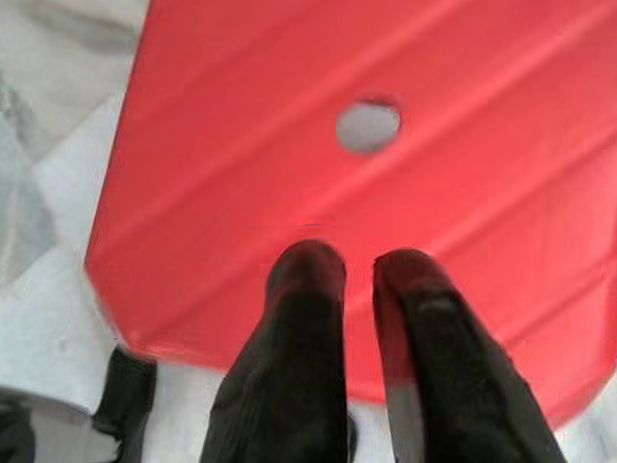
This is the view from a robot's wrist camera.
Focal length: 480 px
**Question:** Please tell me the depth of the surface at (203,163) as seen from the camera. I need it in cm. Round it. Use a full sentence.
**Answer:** The surface at (203,163) appears at a camera distance of 24 centimeters.

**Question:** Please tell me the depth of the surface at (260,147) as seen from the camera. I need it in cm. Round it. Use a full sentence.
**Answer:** The surface at (260,147) appears at a camera distance of 24 centimeters.

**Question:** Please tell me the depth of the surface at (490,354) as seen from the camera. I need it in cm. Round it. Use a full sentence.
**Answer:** The surface at (490,354) appears at a camera distance of 6 centimeters.

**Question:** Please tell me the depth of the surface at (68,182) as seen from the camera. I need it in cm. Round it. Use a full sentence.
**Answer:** The surface at (68,182) appears at a camera distance of 75 centimeters.

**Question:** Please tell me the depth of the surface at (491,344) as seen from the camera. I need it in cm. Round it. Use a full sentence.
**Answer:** The surface at (491,344) appears at a camera distance of 7 centimeters.

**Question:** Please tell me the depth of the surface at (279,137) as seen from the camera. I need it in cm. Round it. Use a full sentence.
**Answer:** The surface at (279,137) appears at a camera distance of 24 centimeters.

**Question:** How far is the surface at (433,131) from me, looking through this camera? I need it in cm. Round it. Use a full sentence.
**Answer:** The distance from the camera to the surface at (433,131) is 23 centimeters.

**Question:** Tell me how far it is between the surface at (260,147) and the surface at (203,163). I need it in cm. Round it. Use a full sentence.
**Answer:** The estimated distance from the surface at (203,163) to the surface at (260,147) is 3 centimeters.

